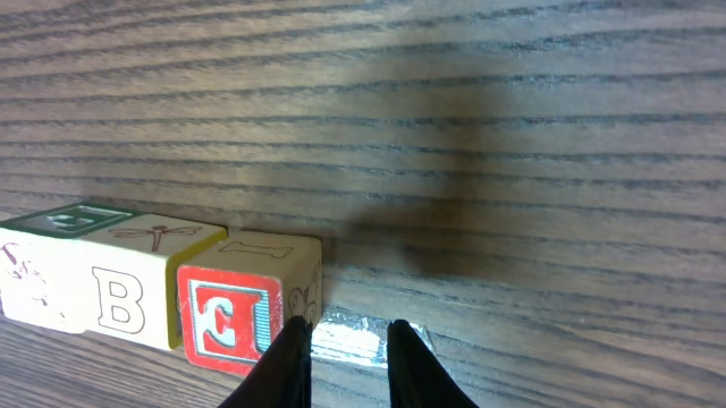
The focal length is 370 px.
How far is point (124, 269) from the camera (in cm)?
9.9
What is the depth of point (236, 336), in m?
0.09
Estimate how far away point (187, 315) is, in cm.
9.6
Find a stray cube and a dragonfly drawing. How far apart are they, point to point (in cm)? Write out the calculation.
Stray cube: pixel (251, 281), depth ~ 9.0 cm
Dragonfly drawing: pixel (121, 232), depth ~ 10.9 cm
Difference across the image ~ 4.5 cm
Depth difference = 10.9 - 9.0 = 1.9 cm
Distance = sqrt(difference across the image**2 + depth difference**2) = sqrt(4.5**2 + 1.9**2) = 4.9 cm
